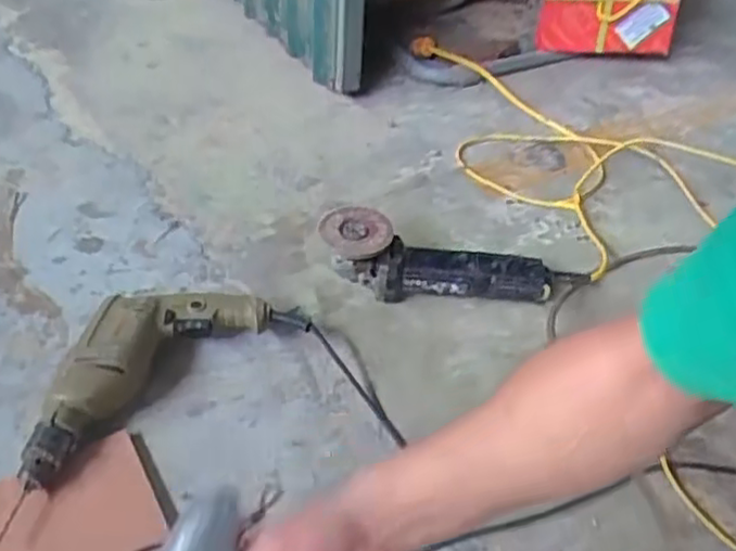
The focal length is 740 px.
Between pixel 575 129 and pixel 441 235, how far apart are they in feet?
1.237

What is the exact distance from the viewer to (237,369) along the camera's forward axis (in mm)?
857

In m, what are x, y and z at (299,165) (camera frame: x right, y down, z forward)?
(-0.109, -0.174, 1.165)

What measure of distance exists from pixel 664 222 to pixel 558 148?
8.32 inches

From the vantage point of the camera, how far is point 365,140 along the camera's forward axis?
1.171 meters

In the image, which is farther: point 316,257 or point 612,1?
point 612,1

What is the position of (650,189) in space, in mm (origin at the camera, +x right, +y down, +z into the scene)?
(450, -137, 1173)

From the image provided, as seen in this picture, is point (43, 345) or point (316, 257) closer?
point (43, 345)

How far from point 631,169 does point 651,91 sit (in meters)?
0.304

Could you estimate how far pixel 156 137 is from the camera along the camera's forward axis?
48.65 inches

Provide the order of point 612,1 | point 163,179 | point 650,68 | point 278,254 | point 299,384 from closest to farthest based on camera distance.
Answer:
point 299,384 < point 278,254 < point 163,179 < point 612,1 < point 650,68

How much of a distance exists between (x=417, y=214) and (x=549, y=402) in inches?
25.19

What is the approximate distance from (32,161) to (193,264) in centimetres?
37.8

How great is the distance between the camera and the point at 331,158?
3.968ft

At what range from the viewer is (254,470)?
0.759 metres

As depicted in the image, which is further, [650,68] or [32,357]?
[650,68]

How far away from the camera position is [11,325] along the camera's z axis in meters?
0.904

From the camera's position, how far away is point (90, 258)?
3.252 ft

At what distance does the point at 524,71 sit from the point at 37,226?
0.885 meters

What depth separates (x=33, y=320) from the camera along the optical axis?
913mm

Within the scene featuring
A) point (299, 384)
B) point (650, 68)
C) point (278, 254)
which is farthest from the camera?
point (650, 68)

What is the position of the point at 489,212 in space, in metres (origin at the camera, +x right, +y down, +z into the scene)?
(0.173, -0.091, 1.056)

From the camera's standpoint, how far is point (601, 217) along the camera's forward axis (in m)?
1.069
